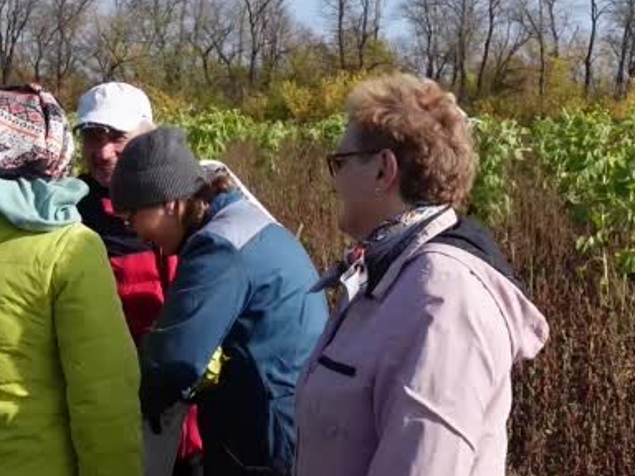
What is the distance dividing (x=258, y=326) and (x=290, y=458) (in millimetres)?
300

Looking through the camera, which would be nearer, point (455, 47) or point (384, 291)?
point (384, 291)

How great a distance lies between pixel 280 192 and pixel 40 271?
952 cm

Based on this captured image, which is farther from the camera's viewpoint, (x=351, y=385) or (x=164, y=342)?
(x=164, y=342)

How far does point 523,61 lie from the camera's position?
61747 millimetres

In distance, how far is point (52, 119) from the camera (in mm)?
1992

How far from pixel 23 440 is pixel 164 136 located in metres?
0.72

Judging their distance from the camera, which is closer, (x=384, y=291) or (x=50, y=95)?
(x=384, y=291)

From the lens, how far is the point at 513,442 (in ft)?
11.9

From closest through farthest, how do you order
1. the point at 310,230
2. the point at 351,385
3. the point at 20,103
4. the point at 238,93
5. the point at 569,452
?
the point at 351,385, the point at 20,103, the point at 569,452, the point at 310,230, the point at 238,93

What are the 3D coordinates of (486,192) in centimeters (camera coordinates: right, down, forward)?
(146, -39, 892)

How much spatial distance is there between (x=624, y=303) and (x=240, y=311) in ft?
10.1

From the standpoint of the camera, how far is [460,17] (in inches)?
2467

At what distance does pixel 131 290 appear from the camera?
257cm

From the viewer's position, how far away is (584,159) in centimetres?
800

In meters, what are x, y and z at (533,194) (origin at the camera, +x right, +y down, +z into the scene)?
(1.97, -0.40, 9.51)

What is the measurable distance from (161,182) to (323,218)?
670 centimetres

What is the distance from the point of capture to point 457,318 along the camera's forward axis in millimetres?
1444

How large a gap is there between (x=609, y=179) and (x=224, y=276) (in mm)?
5133

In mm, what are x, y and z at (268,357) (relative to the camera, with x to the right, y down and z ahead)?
(-106, 259, 2179)

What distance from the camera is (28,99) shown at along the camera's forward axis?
1.96 metres

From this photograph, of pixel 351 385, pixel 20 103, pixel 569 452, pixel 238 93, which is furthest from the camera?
pixel 238 93

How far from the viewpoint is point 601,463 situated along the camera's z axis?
10.2 feet
